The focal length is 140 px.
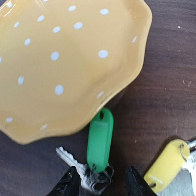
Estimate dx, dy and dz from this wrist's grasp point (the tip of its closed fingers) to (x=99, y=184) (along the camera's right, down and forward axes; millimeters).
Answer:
(-3, 16, 6)

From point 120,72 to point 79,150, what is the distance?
0.069 m

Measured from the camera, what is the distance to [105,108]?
0.099m

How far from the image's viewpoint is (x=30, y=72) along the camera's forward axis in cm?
11.0

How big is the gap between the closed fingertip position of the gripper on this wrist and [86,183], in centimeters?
2.2

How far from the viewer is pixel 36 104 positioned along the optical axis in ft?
0.339

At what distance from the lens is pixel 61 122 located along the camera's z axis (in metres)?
0.093

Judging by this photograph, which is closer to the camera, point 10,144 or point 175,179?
point 175,179

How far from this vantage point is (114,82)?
8.8 cm

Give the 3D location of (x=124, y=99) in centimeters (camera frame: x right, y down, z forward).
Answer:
(2.1, 0.1, 10.4)

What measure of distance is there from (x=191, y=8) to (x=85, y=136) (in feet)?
0.558

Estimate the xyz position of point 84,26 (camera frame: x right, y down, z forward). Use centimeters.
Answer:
(-1.2, -6.2, 10.8)

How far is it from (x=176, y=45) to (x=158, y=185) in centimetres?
12.0

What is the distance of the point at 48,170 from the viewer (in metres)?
0.108

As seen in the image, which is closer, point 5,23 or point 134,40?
point 134,40

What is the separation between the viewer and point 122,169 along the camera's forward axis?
3.80 inches

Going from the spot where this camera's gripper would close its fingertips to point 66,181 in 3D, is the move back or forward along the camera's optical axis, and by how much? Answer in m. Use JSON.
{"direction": "back", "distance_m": 0.023}

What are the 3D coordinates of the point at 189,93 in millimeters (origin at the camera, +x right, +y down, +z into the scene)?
(75, -5, 95)

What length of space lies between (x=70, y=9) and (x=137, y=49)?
3.18 inches

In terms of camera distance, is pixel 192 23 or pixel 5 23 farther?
pixel 5 23

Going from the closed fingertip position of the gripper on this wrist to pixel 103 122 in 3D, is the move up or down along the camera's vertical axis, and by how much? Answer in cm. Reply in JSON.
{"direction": "up", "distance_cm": 3.8}

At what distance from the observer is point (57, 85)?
0.338 ft

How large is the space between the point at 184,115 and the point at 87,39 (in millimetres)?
98

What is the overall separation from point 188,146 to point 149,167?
1.38 inches

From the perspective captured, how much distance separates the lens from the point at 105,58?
0.100 m
